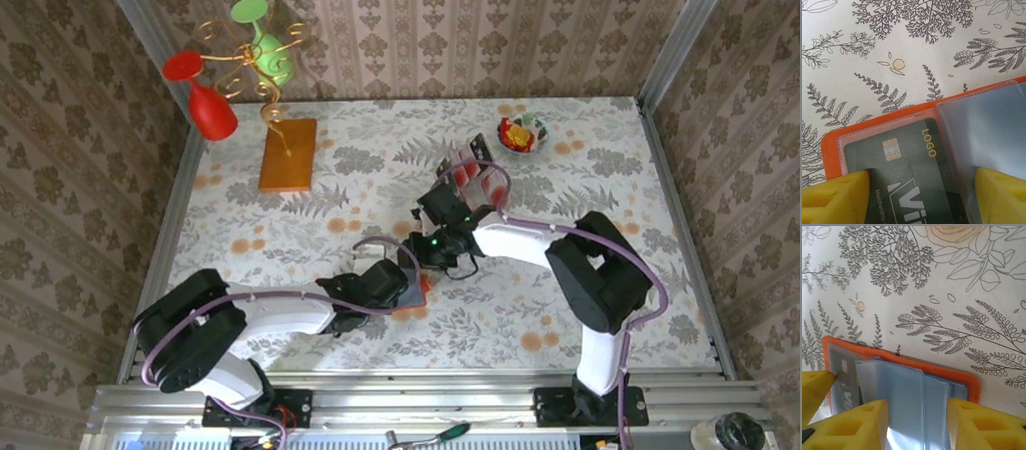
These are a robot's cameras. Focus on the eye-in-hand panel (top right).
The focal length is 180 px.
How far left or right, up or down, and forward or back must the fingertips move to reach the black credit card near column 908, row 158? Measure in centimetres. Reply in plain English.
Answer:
Roughly 0.8 cm left, 0.7 cm up and 0.7 cm forward.
